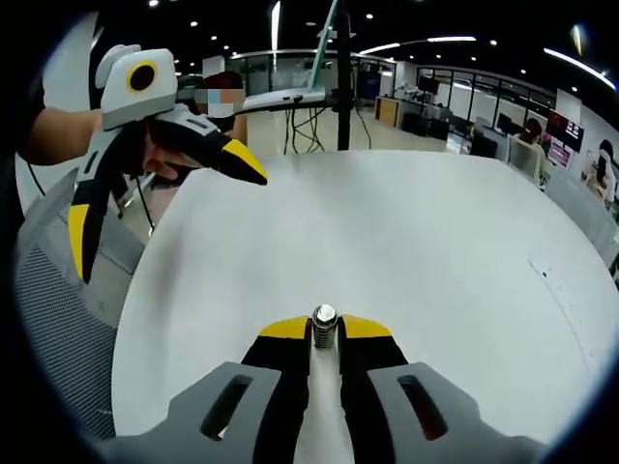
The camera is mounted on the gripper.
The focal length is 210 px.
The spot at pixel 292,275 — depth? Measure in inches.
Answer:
about 7.9in
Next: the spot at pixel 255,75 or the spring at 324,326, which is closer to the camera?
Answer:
the spring at 324,326
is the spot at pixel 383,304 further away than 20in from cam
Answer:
no
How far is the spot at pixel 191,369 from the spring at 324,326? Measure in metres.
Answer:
about 0.122m
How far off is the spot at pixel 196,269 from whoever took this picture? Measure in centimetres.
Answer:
about 20.1cm
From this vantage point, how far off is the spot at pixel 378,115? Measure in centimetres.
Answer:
about 460.3cm
